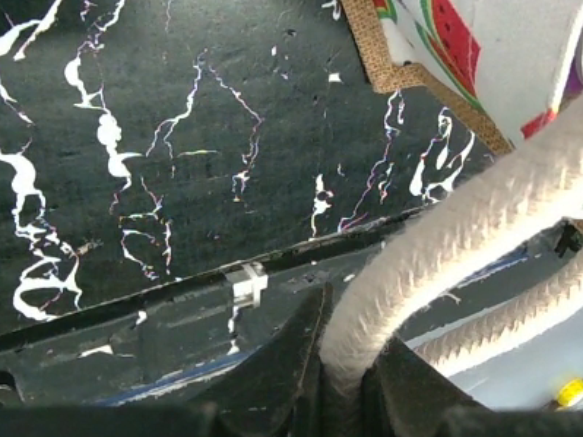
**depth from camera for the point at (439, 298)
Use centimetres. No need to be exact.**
~42 centimetres

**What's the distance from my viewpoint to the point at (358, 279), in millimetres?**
~91 millimetres

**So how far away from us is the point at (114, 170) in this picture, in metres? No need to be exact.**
~0.23 metres

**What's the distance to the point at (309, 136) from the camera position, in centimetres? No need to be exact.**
~27 centimetres

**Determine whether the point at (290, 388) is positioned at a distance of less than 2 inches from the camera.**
no

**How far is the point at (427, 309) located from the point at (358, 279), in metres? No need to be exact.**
~0.35 metres

